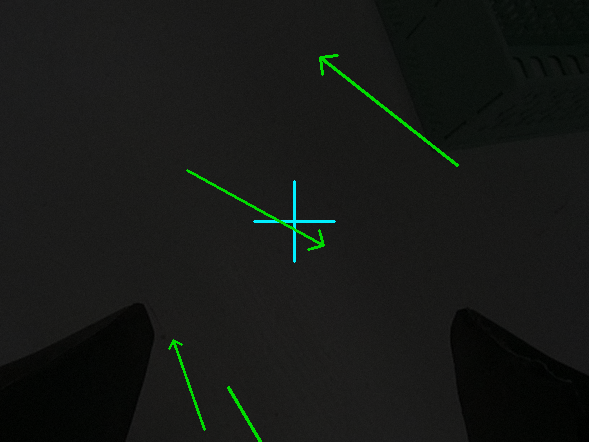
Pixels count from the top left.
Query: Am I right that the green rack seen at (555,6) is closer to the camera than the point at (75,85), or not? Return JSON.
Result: {"value": false}
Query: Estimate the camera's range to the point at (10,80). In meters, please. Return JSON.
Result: {"value_m": 0.311}
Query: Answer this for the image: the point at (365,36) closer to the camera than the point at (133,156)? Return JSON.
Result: {"value": false}
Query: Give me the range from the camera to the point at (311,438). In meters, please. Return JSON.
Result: {"value_m": 0.298}
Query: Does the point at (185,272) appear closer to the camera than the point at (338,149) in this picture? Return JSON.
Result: {"value": true}
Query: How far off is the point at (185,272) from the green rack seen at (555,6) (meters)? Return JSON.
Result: {"value_m": 0.422}
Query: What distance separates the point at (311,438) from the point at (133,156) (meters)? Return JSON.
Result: {"value_m": 0.183}
